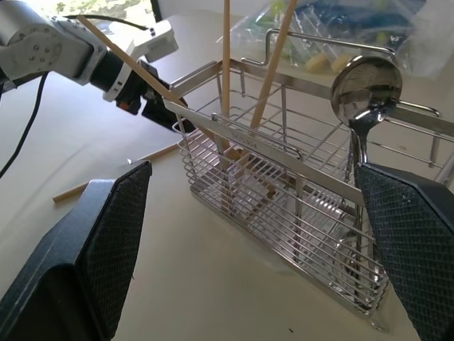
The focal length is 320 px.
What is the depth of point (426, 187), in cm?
7.2
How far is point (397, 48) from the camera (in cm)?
47.6
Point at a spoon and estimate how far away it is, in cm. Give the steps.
Position in the image: (366, 88)
Edge pixels: (331, 89), (385, 118)
Size in pixels = sqrt((385 - 331)^2 + (118 - 89)^2) = 61 px
Real size: about 3.9 cm
Depth = focal length * real size / size in pixels = 320 * 3.9 / 61 = 20.5 cm
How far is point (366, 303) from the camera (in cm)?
23.6
